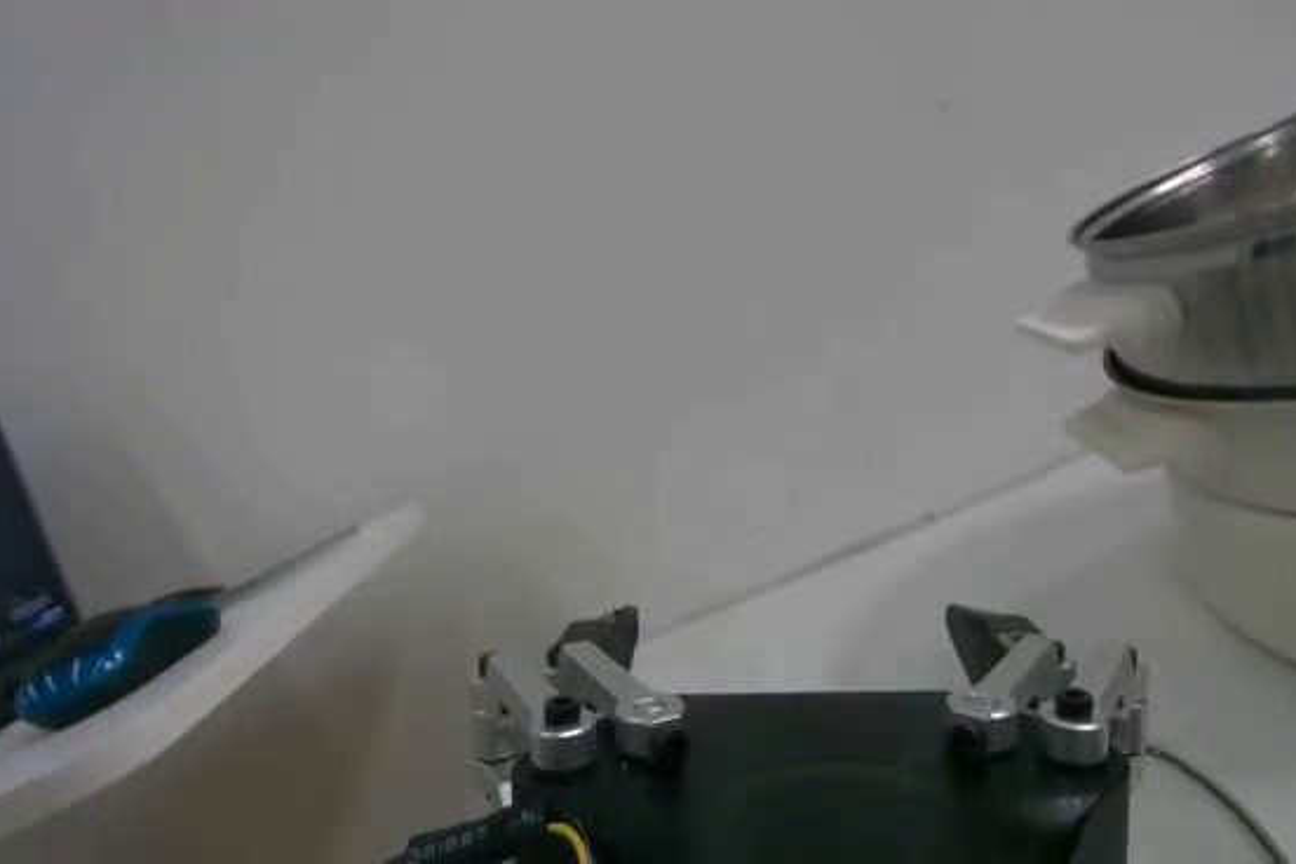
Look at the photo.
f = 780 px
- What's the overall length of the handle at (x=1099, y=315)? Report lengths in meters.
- Estimated 0.070m.
